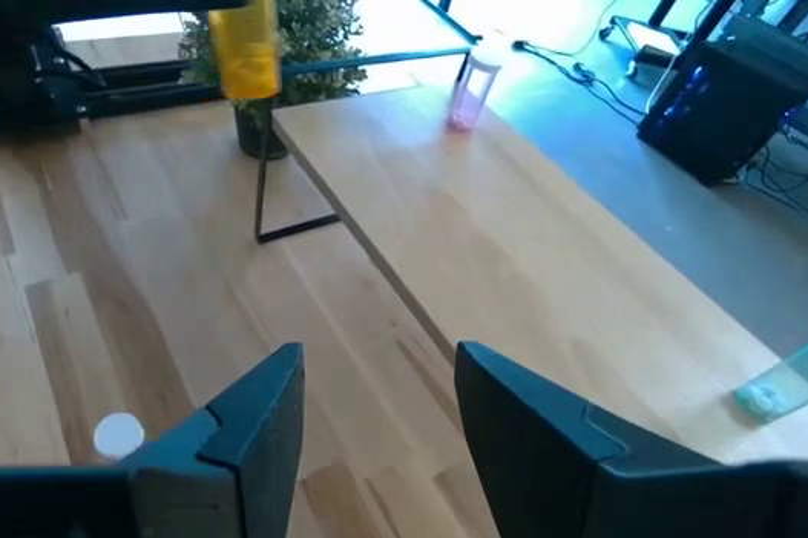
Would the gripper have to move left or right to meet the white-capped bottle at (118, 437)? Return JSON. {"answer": "left"}
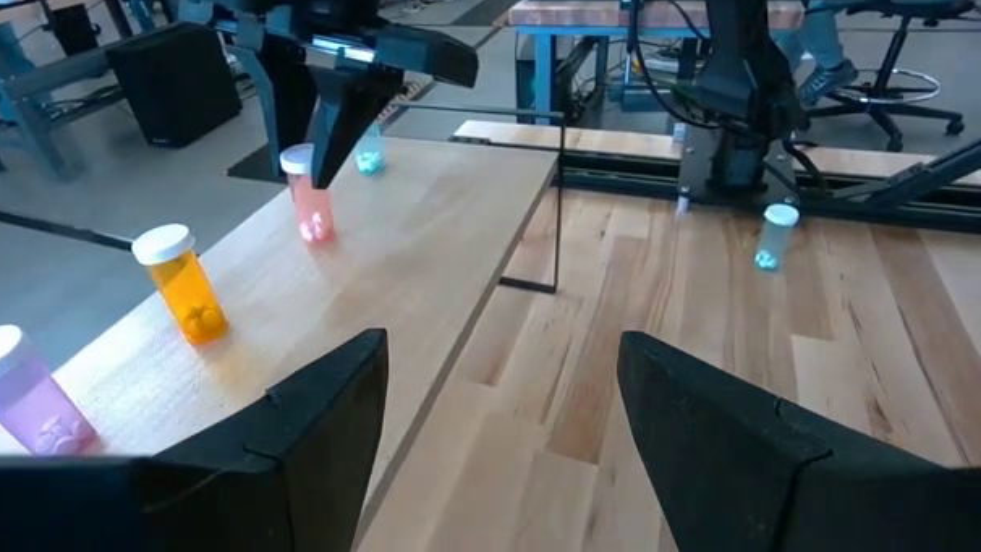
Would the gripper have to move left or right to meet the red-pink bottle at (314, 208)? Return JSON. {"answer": "left"}
